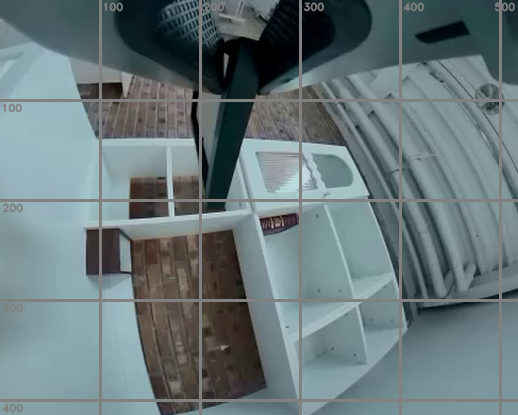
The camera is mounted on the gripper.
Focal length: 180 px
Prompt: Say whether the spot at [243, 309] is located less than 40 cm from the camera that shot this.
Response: no

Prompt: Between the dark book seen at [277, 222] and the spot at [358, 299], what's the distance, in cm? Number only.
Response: 43.8

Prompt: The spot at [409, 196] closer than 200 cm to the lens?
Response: yes

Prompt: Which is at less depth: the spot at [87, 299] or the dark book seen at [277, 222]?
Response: spot at [87, 299]

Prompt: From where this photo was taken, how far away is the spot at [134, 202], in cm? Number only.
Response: 71.7

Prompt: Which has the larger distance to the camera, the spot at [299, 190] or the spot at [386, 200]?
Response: spot at [386, 200]

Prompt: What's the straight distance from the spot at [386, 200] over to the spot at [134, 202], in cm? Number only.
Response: 171.4

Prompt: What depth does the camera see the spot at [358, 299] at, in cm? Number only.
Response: 65.3

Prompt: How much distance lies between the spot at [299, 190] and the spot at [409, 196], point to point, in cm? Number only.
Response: 105.7

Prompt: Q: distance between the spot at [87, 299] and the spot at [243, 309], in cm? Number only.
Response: 59.1

